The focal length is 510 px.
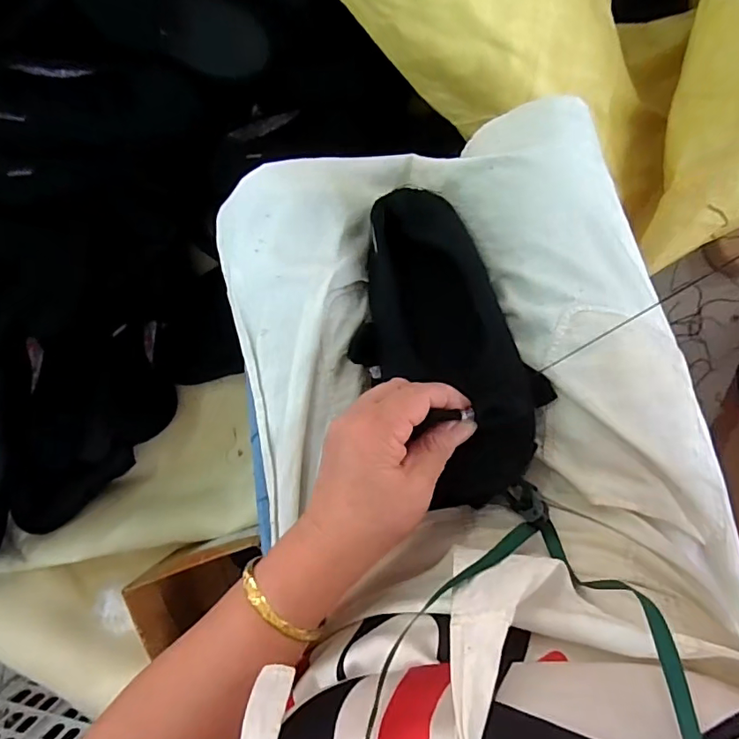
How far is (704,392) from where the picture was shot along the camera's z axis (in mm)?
778

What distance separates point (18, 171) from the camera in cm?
55.5

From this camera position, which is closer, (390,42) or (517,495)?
(517,495)

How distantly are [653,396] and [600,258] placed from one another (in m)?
0.100

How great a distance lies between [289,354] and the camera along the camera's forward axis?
1.252 ft

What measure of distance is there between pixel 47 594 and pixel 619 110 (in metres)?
1.031

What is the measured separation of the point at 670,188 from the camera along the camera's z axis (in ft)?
1.754

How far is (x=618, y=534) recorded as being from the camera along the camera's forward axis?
1.123 feet

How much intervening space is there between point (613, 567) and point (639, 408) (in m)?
0.105

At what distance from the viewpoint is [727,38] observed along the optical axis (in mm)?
487

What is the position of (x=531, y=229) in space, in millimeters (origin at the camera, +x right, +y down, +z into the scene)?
(111, -96, 350)

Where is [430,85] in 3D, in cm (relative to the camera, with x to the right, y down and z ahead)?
(6.5, -30.3, 54.3)

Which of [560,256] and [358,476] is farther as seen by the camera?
[560,256]

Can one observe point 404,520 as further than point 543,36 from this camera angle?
No

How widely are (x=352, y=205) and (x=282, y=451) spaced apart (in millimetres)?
198

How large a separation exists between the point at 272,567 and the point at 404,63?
509 millimetres

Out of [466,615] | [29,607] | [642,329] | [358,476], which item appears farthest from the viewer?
[29,607]

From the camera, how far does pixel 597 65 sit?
518mm

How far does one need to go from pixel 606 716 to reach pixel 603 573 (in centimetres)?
12.4

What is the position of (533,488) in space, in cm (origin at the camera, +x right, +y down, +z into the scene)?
(11.6, 8.4, 35.9)

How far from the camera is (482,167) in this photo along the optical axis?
0.364 meters

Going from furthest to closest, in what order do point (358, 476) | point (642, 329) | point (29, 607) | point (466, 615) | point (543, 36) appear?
point (29, 607) > point (543, 36) > point (642, 329) > point (358, 476) > point (466, 615)

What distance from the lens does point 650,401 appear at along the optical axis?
0.347 metres
